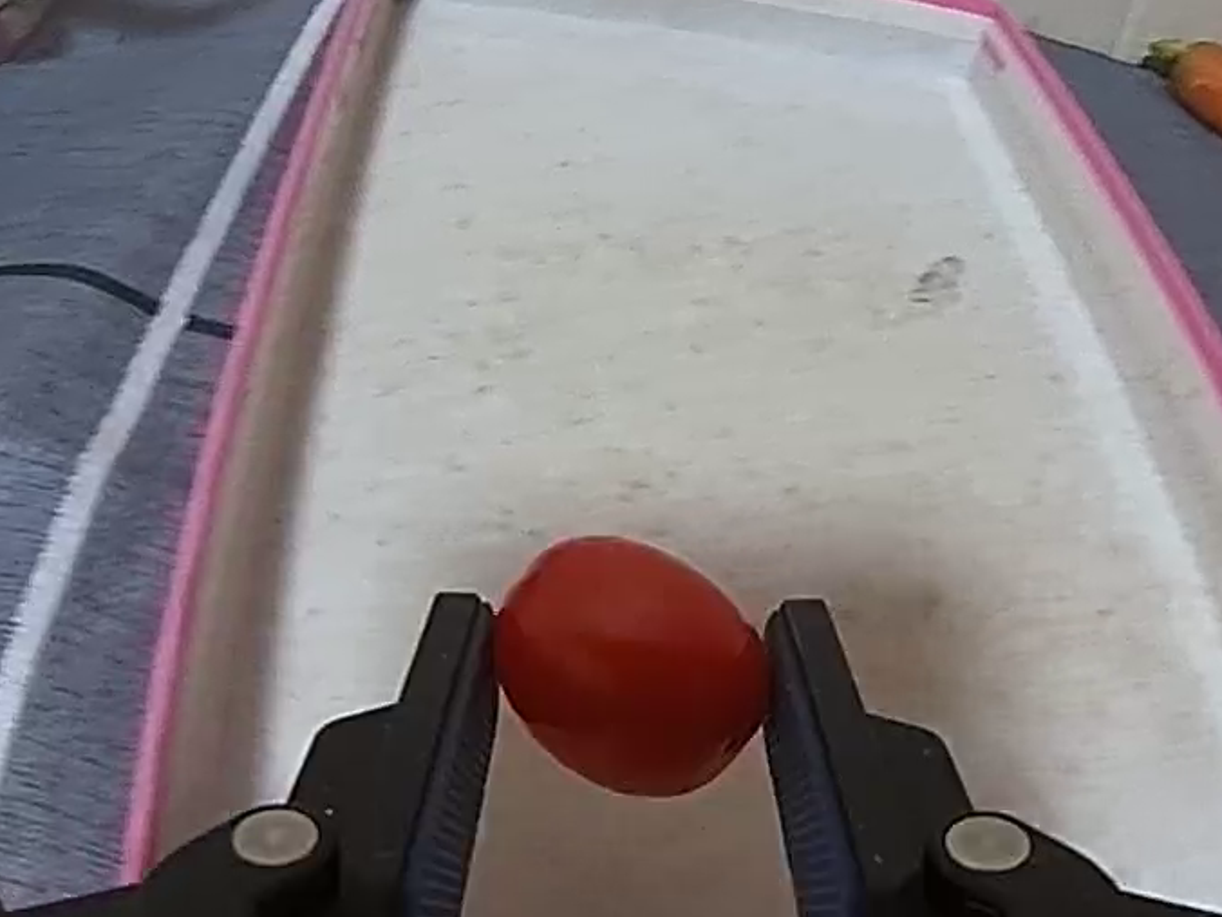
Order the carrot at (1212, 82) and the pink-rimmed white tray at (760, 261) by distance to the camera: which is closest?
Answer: the pink-rimmed white tray
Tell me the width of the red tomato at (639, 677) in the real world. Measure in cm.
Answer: 3 cm
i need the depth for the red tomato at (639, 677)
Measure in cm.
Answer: 11 cm
